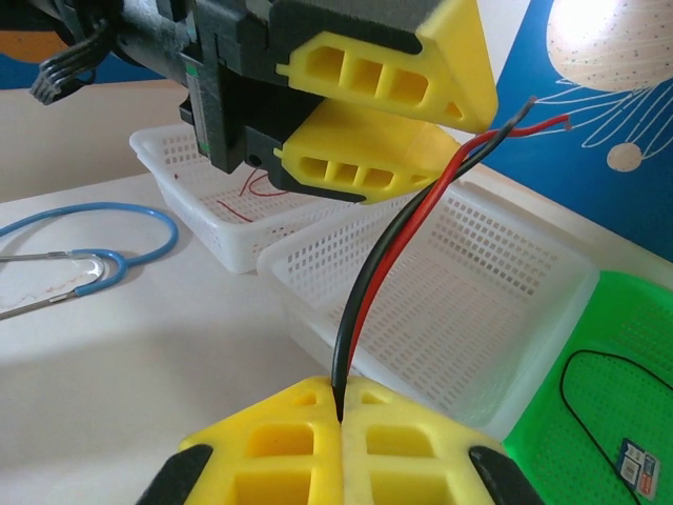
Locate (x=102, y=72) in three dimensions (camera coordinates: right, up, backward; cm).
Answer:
(-33.9, 26.4, -59.9)

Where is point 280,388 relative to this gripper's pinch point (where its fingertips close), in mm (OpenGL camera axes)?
(-55, -102, -317)

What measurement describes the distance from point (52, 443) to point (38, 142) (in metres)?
0.45

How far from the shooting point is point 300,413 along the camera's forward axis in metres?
0.07

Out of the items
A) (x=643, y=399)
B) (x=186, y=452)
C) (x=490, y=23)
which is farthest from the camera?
(x=490, y=23)

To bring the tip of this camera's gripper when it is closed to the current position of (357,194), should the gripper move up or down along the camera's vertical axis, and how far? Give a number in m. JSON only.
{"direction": "up", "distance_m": 0.055}

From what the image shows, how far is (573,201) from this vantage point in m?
0.55

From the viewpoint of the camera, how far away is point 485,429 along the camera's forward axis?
0.30 meters

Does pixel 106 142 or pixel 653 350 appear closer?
pixel 653 350

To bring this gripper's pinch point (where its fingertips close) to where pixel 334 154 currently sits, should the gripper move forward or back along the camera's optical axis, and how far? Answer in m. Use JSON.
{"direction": "forward", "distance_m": 0.046}

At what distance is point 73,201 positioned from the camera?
22.86 inches

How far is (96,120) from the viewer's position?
2.057ft

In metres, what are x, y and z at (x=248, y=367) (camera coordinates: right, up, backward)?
(-0.088, -0.118, -0.423)

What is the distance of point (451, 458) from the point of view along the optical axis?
6.1 centimetres

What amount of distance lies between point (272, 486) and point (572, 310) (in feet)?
1.45

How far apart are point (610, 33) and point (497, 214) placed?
23.7 cm

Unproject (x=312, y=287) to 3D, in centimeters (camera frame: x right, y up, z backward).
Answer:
(-2.5, -4.1, -48.2)

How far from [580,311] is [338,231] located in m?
0.27

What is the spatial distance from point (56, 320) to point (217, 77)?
16.35 inches

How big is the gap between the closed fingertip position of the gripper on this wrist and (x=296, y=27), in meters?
0.09

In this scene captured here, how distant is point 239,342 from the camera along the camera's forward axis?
1.462 ft

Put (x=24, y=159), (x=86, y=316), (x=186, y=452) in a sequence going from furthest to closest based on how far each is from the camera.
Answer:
(x=24, y=159), (x=86, y=316), (x=186, y=452)

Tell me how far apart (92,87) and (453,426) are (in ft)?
2.31

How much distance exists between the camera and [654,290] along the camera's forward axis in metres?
0.49

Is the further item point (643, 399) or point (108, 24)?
point (643, 399)

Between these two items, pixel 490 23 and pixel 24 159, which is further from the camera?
pixel 24 159

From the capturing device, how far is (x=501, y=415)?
309 mm
